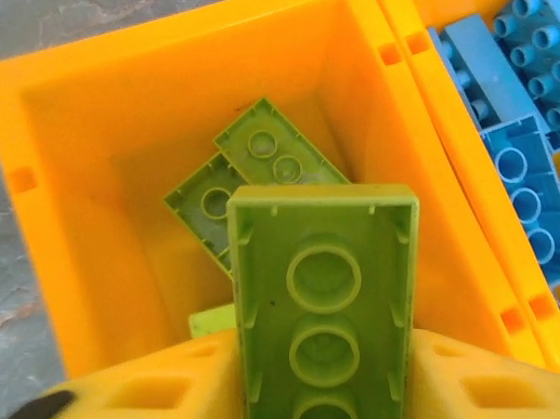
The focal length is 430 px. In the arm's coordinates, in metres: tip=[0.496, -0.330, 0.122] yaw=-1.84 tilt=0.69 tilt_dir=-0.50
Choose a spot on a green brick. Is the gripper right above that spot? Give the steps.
Green brick: pixel (324, 289)
Going straight down, the gripper lands at: (324, 349)
Offset right in the image ≈ -0.002 m
Offset up in the image ≈ 0.013 m
Image right, in the arm's axes = (cos(yaw), sin(yaw)) = (cos(-1.84), sin(-1.84)) = (-0.266, -0.964)
Image up, in the arm's axes = (-sin(yaw), cos(yaw)) = (0.964, -0.266)
Move = offset right × image right + offset up × image up = -0.002 × (-0.266, -0.964) + 0.013 × (0.964, -0.266) = (0.013, -0.002) m
New position = tip + move = (0.496, -0.330) + (0.013, -0.002) = (0.509, -0.332) m
Distance to move = √(0.013² + (-0.002)²) = 0.013 m
Lined up (within 0.02 m)? 0.013 < 0.02, so yes
